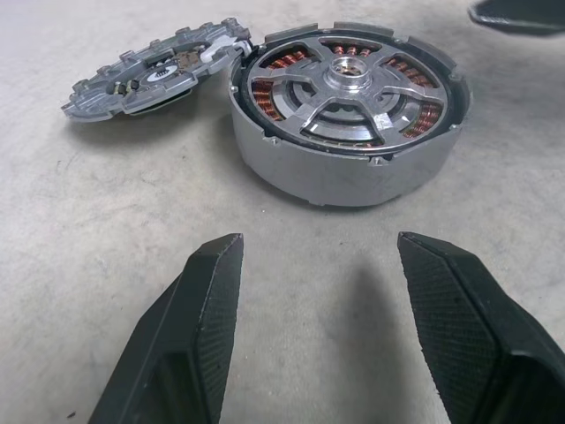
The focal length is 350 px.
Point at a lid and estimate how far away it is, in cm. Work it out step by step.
Position in the image: (152, 77)
Edges: (64, 112), (249, 35)
Size in pixels = √((249 - 64)² + (112 - 35)²) = 200 px
True size ≈ 7.4 cm
Depth = focal length · true size / size in pixels = 350 · 7.4 / 200 = 12.9 cm
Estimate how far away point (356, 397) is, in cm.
7.6
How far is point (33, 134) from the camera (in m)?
0.14
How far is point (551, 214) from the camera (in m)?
0.11
